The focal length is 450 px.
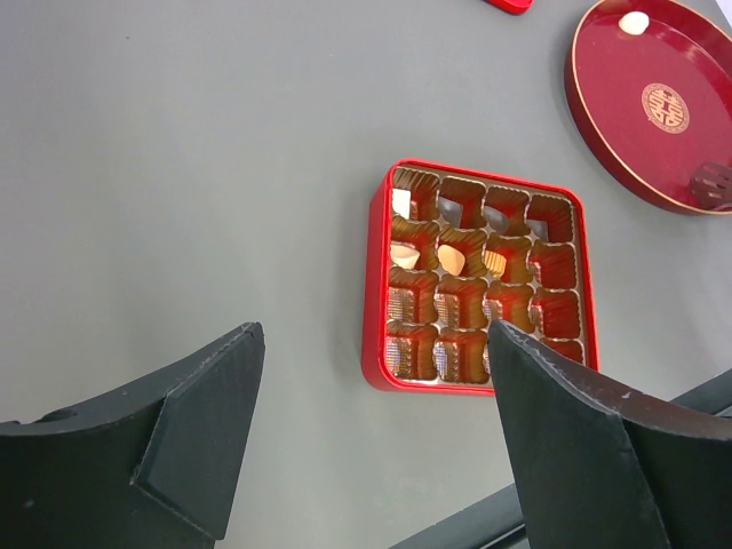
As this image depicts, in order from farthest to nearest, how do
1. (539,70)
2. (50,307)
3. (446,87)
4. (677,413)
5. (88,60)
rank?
(539,70)
(446,87)
(88,60)
(50,307)
(677,413)

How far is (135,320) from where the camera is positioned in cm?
33.0

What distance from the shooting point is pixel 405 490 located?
351mm

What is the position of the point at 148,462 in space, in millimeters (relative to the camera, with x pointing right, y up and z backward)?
(-38, -32, -76)

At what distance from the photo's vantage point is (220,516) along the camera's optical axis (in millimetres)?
109

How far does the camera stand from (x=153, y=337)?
0.331m

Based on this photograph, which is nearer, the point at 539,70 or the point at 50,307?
the point at 50,307

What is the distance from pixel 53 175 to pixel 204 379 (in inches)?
13.25

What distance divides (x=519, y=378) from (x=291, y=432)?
26.3cm

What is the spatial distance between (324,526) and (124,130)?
352 millimetres

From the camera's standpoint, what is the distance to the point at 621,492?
66 mm

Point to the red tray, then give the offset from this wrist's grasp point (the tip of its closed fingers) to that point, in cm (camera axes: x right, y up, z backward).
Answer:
(374, 297), offset (0.1, 0.1, -20.2)

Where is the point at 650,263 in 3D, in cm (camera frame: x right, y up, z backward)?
(29.9, 1.3, -47.6)

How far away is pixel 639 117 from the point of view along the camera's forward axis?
0.527 m

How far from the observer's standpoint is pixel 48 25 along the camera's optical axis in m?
0.374

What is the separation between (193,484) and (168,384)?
0.074 ft

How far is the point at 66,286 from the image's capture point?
0.325 m

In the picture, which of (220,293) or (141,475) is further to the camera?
(220,293)
